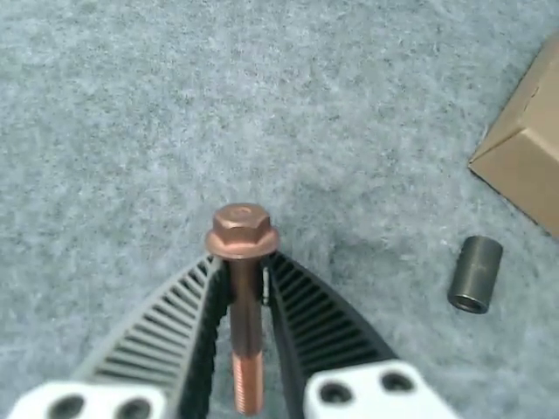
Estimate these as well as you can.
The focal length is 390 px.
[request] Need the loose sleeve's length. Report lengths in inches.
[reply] Physically, the loose sleeve is about 1.5 inches in length.
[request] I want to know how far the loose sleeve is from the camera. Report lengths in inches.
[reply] The loose sleeve sits 7.4 inches from the camera.
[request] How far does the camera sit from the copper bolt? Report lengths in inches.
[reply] The distance from the camera to the copper bolt is 4.7 inches.
